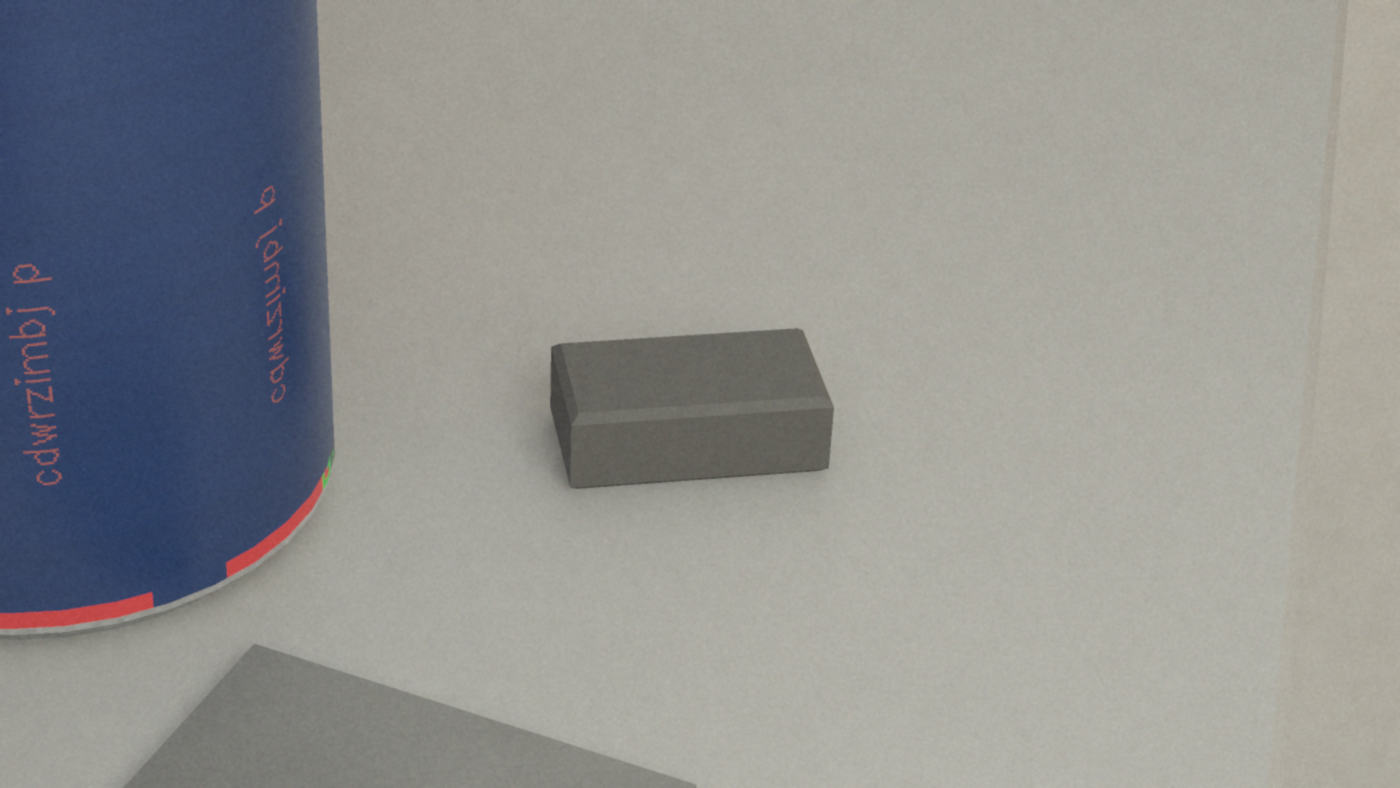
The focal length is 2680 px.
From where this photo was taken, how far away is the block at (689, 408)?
The depth is 0.358 m.
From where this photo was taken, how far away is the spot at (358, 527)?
The depth is 0.353 m.
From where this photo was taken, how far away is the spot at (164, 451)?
The depth is 0.319 m.
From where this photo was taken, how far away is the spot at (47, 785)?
The depth is 0.310 m.
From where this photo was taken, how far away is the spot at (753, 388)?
The depth is 0.363 m.
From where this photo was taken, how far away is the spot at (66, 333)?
The depth is 0.304 m.
